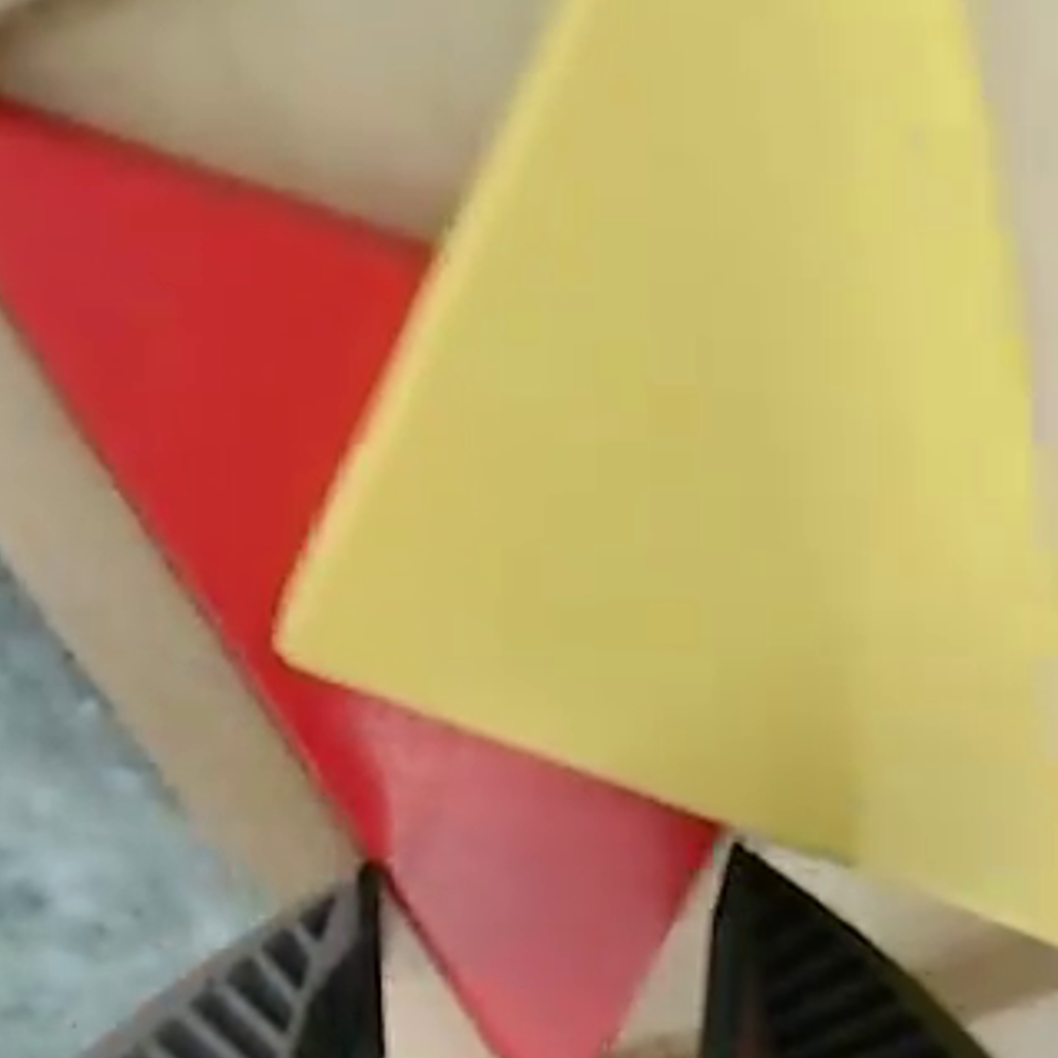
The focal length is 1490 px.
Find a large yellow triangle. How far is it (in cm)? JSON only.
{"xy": [681, 525], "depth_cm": 10.4}
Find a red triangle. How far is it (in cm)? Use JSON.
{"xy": [210, 320], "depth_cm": 9.9}
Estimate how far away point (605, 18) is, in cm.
8.5
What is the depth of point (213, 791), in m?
0.122
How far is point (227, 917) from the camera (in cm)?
13.2
